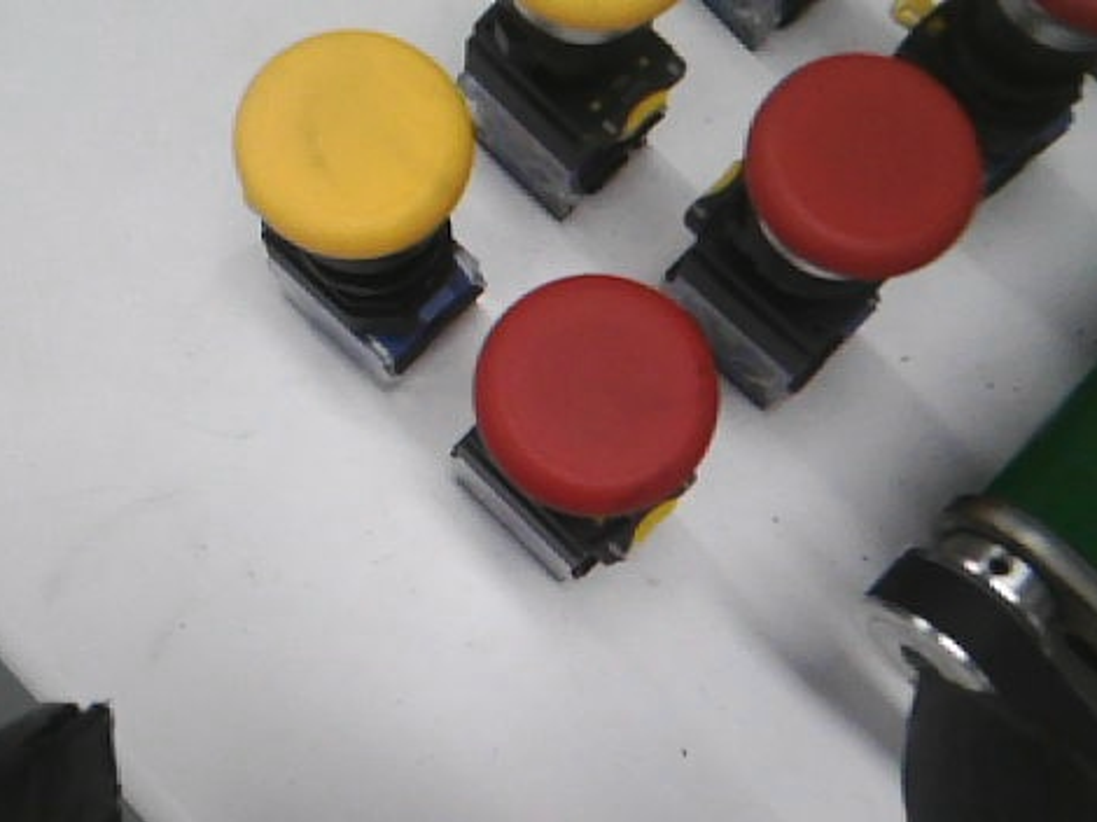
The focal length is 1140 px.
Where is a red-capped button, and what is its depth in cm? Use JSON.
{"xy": [594, 395], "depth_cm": 17.5}
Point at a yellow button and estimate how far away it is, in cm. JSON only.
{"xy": [351, 127], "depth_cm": 18.0}
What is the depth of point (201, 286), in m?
0.25
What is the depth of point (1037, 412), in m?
0.25
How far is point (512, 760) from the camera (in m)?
0.23
